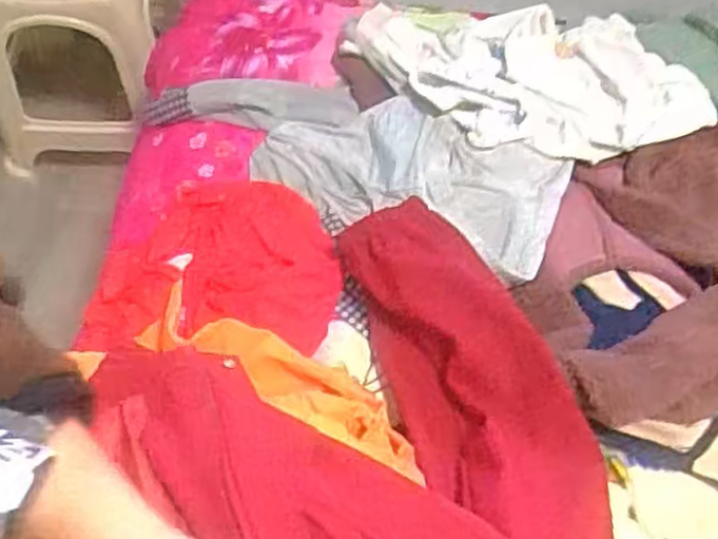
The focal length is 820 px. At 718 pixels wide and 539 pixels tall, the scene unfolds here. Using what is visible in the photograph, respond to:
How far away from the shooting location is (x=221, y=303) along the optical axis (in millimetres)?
838

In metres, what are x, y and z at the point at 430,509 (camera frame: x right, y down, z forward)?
(0.053, 0.177, 0.610)

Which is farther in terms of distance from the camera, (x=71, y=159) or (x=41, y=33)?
(x=71, y=159)

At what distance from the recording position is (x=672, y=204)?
3.017ft

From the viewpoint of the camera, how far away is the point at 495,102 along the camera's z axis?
0.911 meters

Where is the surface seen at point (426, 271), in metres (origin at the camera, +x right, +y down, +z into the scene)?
(0.065, 0.002, 0.801)

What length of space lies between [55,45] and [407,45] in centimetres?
70.6

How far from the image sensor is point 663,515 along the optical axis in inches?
29.37

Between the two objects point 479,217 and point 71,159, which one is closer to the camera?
point 479,217

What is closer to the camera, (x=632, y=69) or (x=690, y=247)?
(x=690, y=247)

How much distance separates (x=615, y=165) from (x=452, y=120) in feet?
0.623

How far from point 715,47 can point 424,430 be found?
62.7 cm

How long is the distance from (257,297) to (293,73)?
34.8 cm

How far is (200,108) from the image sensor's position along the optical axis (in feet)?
3.333

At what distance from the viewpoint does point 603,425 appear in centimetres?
76.3

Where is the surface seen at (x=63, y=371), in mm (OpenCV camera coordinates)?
(-122, 42, 335)

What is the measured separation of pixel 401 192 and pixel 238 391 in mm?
331

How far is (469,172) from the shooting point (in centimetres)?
88.8

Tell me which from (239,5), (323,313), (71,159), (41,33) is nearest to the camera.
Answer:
(323,313)

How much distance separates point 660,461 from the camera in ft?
2.473

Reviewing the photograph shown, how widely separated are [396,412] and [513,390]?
5.48 inches

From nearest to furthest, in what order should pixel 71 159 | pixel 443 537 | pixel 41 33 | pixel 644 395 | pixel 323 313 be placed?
pixel 443 537, pixel 644 395, pixel 323 313, pixel 41 33, pixel 71 159

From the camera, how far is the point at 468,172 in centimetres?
88.8
